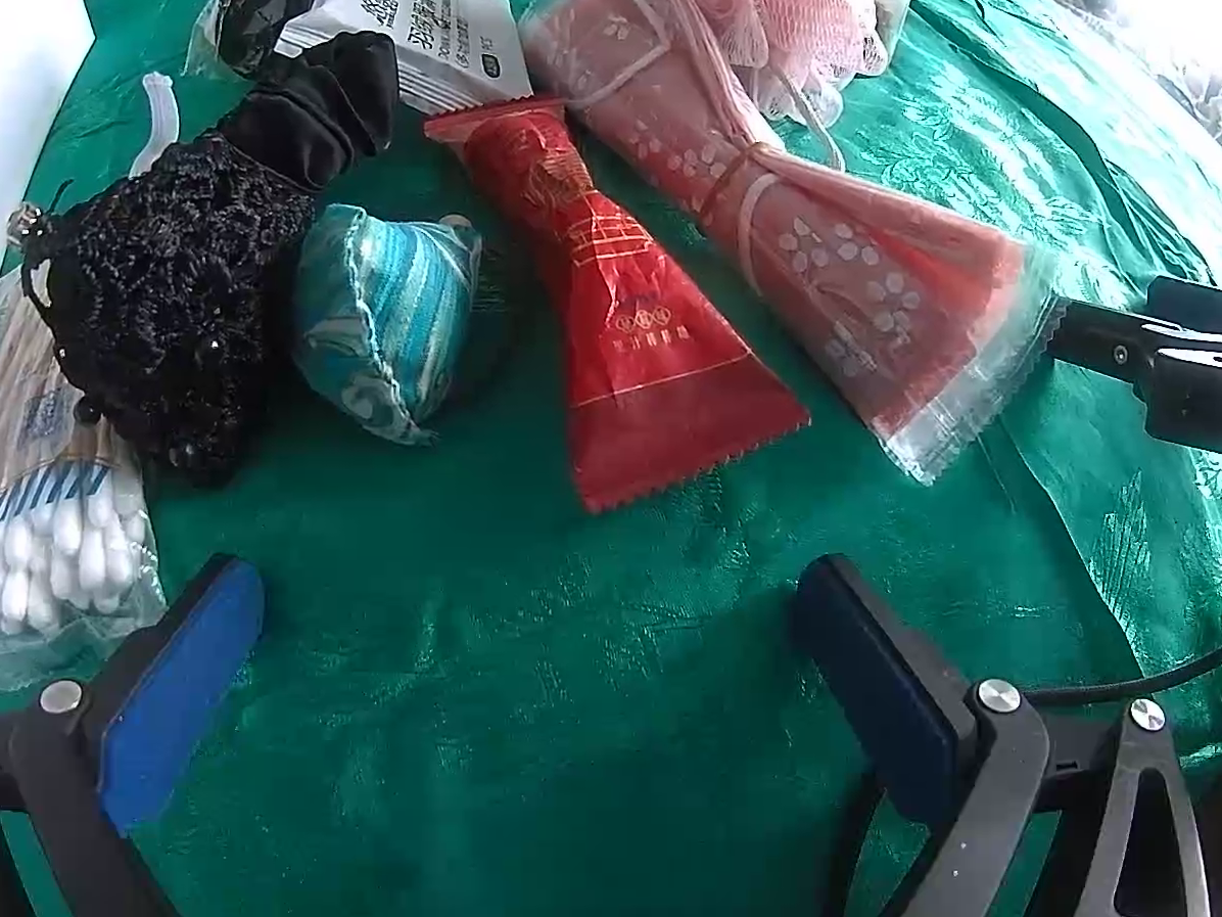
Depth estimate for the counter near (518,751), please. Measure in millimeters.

93

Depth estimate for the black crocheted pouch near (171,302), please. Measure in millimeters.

88

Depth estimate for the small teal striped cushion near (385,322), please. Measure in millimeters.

108

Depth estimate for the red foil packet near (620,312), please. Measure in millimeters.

111

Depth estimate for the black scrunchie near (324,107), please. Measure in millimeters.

134

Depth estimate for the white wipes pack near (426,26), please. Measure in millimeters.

172

